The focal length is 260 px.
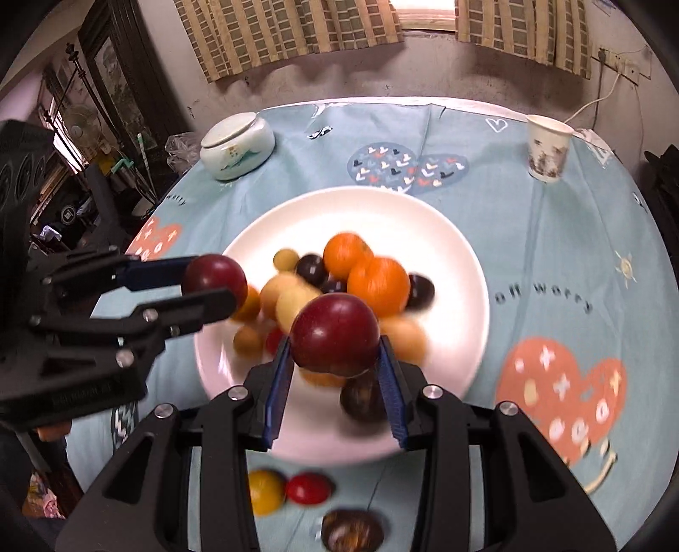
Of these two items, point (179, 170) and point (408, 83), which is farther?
point (179, 170)

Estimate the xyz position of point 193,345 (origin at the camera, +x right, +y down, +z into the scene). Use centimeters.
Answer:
(-15.0, 7.1, 24.0)

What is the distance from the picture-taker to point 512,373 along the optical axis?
16.0cm

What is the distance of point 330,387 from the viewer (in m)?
0.17

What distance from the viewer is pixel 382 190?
9.79 inches

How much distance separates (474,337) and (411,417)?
0.391ft

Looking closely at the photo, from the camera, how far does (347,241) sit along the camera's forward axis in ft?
0.69

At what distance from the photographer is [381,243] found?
0.24 meters

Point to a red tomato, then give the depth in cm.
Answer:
(309, 488), 13.4 cm

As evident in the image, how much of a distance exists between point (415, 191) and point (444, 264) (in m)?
0.12

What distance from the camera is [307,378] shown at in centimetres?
17.5

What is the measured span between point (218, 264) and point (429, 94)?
100.6 cm

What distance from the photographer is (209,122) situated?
1.17 meters

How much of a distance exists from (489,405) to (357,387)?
10.3 centimetres

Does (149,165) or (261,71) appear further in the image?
(149,165)

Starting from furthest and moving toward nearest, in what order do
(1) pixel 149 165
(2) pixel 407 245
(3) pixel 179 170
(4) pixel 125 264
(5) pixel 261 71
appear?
(1) pixel 149 165 > (3) pixel 179 170 > (5) pixel 261 71 > (2) pixel 407 245 > (4) pixel 125 264

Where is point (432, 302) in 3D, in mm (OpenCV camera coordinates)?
(79, 20, 203)

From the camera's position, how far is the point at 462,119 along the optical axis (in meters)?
0.35
